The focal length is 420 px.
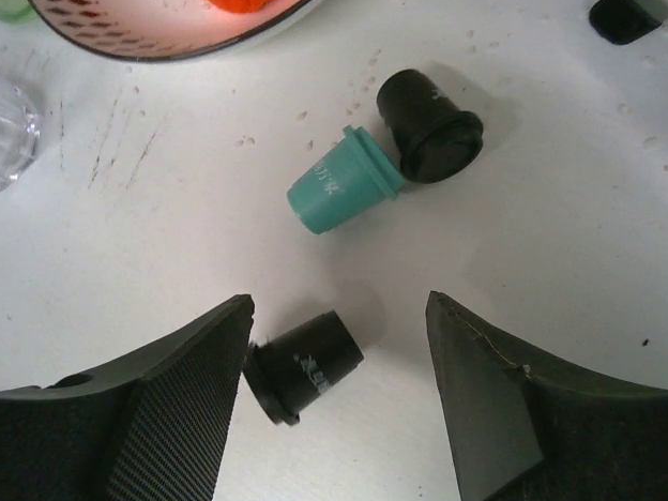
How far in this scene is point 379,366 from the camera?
17.3 centimetres

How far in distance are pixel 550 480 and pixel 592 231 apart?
0.128 metres

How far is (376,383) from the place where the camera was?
17.2 cm

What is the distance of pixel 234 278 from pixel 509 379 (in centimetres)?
14.1

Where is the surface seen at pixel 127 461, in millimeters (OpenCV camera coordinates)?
(-32, 33, 66)

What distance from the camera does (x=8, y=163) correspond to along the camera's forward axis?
0.222m

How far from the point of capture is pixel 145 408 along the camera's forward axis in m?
0.071

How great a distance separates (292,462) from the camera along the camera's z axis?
0.174 m

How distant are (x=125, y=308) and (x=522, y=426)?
188 mm

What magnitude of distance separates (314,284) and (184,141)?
100 mm

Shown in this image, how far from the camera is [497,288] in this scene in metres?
0.169

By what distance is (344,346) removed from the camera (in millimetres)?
135

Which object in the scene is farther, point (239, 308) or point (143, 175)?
point (143, 175)

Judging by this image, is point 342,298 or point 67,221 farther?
point 67,221

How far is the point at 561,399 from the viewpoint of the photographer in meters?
0.060

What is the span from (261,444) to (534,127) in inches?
7.01

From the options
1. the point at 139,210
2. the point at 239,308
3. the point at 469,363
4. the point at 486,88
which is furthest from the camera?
the point at 139,210

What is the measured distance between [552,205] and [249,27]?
0.517 feet

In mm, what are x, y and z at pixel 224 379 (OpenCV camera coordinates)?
(-31, 36, 118)

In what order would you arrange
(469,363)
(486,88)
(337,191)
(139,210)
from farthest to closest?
(139,210)
(486,88)
(337,191)
(469,363)

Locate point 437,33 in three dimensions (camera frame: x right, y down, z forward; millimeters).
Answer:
(48, -100, 194)

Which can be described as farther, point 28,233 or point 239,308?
point 28,233

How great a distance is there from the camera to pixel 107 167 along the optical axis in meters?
0.220
